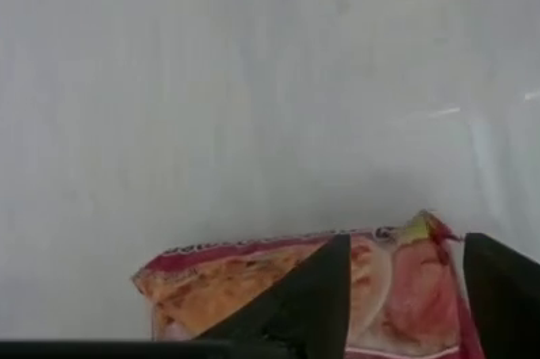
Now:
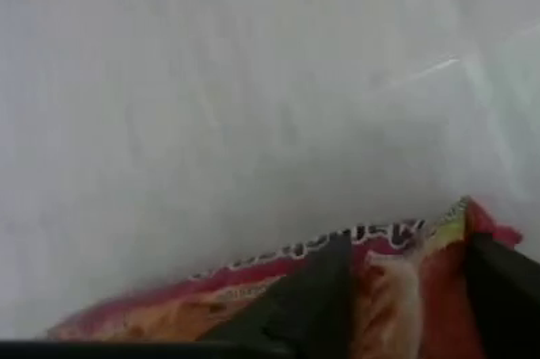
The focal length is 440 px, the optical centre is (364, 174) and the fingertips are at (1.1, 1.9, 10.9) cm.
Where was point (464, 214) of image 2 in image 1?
[424, 221]
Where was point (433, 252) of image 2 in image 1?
[403, 244]
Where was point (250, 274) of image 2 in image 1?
[275, 244]
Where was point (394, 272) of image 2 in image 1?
[375, 252]
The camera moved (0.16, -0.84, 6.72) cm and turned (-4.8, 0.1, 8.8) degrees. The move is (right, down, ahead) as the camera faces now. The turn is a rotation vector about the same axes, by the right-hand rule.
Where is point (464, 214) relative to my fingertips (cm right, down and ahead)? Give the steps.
Same point in image 1: (424, 221)
Lens distortion: small
Corrected for the turn = (424, 221) rotated by (4.8, -0.1, -8.8) degrees = (427, 174)
Disparity in y = 174 - 214 = -40 px
Pixels from centre = 174 - 174 = 0 px
Depth = (focal length * move down - pixels from centre * move ahead) / disparity = (440 * (-0.84) - 0 * 6.72) / (-40) = (-369.6 - 0) / (-40) = -369.6 / (-40) = 9.2 cm
Right of the camera = (x - centre x) * depth / focal length = (464 - 364) * 9.2 / 440 = 2.1 cm
Down from the camera = (y - centre y) * depth / focal length = (214 - 174) * 9.2 / 440 = 0.8 cm
From the fingertips = (right, down, depth) - fingertips = (2.1, 0.8, 9.2) - (1.1, 1.9, 10.9) = (1.0, -1.1, -1.7) cm
Is that point where the fingertips would close? maybe
